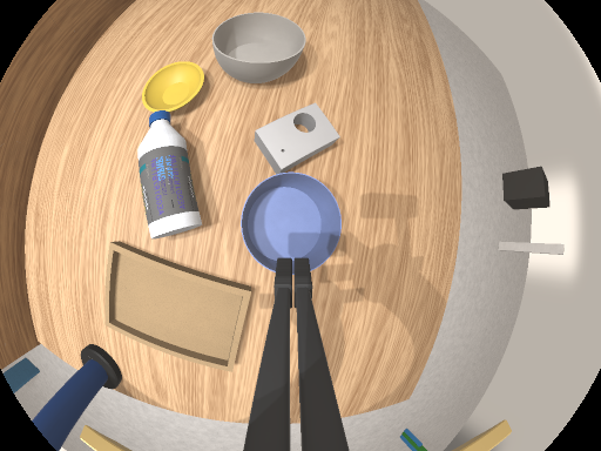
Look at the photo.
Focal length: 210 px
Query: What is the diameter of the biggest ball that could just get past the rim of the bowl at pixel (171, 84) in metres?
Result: 0.089 metres
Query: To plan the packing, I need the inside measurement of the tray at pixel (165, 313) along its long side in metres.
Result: 0.187 metres
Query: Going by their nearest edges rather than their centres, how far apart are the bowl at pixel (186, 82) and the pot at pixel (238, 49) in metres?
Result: 0.025 metres
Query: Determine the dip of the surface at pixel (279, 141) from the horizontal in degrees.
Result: 0°
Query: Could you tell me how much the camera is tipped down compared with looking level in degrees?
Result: 76°
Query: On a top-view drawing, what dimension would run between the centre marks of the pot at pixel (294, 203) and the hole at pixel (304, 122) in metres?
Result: 0.132 metres
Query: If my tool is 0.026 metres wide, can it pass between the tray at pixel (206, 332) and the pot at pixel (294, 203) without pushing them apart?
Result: yes
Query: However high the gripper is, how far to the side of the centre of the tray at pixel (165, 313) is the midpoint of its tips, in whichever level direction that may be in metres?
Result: 0.165 metres
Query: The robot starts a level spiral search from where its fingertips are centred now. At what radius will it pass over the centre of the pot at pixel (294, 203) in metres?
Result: 0.036 metres
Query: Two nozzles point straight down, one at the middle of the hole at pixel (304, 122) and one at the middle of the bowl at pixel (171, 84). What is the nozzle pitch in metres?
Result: 0.204 metres
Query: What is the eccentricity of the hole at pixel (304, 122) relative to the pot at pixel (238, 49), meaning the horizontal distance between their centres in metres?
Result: 0.155 metres
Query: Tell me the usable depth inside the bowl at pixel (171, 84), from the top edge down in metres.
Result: 0.023 metres
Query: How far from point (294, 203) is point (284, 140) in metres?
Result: 0.083 metres
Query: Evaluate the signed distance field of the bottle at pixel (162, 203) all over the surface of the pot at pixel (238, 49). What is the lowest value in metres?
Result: 0.098 metres
